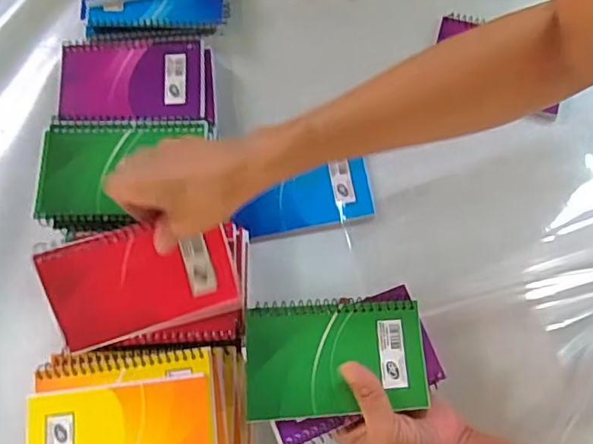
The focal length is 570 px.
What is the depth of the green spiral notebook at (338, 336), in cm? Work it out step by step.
Edge pixels: (245, 365), (424, 353)
Physical size ≈ 13.1 cm
Size in the image = √((424 - 245)² + (365 - 353)²) = 179 px
Distance = focal length × physical size / size in the image = 570 × 13.1 / 179 = 41.7 cm
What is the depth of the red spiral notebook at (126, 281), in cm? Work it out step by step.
Edge pixels: (44, 295), (243, 277)
Physical size ≈ 15.2 cm
Size in the image = √((243 - 44)² + (295 - 277)²) = 200 px
Distance = focal length × physical size / size in the image = 570 × 15.2 / 200 = 43.3 cm
